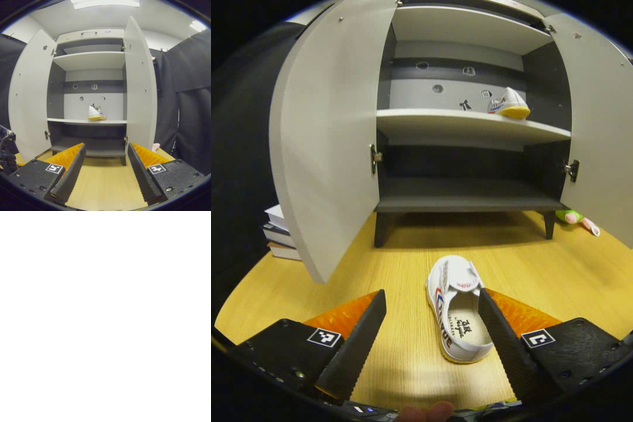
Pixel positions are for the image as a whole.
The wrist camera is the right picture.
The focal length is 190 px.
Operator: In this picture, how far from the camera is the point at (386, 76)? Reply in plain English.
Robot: The camera sees the point at (386, 76) at a depth of 44 cm.
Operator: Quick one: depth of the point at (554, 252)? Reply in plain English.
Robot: The camera sees the point at (554, 252) at a depth of 42 cm.
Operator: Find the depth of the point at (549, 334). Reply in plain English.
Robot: Measured from the camera, the point at (549, 334) is 6 cm away.
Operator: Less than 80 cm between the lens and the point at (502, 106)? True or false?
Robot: true
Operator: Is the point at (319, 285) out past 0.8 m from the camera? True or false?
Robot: false
